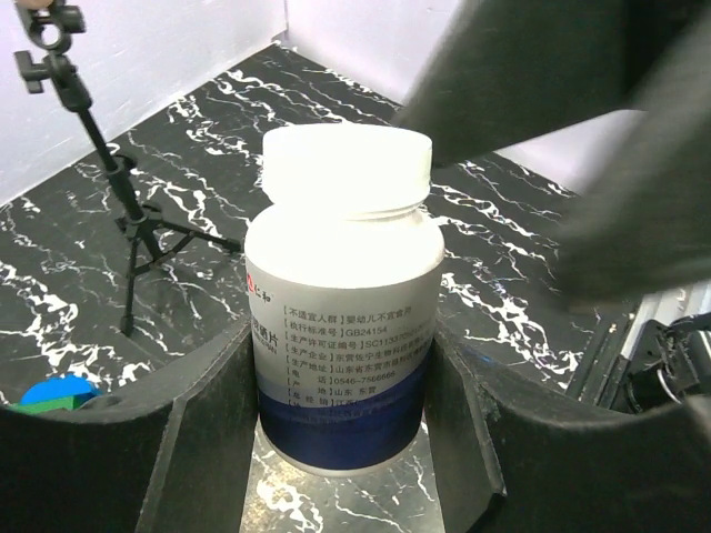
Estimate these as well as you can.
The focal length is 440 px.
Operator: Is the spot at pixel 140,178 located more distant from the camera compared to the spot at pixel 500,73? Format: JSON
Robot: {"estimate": true}
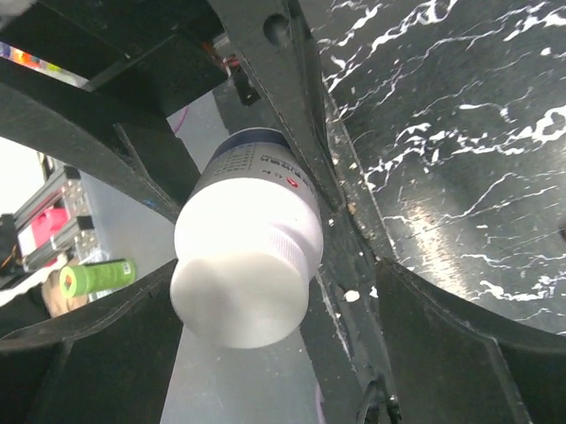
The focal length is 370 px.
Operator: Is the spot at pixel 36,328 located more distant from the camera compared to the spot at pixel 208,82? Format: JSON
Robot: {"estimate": false}
